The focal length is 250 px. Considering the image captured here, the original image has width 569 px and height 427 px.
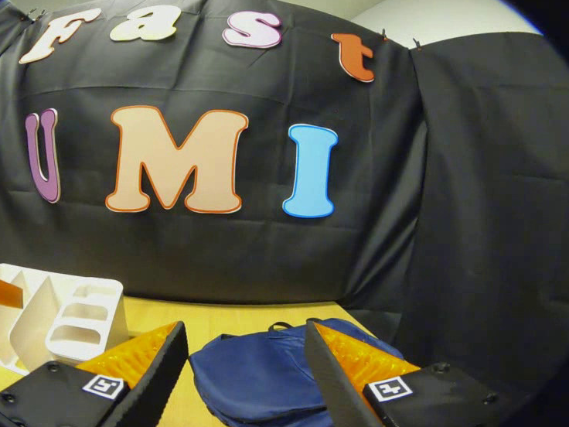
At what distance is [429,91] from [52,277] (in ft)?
4.493

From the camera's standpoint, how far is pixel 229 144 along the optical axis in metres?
0.582

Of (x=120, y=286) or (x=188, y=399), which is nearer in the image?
(x=188, y=399)

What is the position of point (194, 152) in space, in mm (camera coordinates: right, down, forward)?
(-214, -171, 551)

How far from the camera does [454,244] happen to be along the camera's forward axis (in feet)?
2.454

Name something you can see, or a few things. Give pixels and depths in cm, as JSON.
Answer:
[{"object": "closed blue schoolbag", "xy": [260, 383], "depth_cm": 30.5}]

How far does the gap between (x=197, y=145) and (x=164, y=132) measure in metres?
0.092

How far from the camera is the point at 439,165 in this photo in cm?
78.7

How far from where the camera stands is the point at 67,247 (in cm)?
47.2

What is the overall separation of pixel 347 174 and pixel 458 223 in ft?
1.571

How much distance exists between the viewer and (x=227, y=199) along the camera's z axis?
0.605m

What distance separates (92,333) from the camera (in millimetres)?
259

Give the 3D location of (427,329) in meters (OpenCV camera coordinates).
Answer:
(0.596, 0.511, 0.757)

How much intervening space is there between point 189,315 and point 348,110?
837mm

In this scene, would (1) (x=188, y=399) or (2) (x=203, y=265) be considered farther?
(2) (x=203, y=265)

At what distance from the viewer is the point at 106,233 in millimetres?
510

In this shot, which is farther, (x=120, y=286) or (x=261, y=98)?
(x=261, y=98)

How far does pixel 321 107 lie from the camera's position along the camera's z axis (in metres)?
0.679
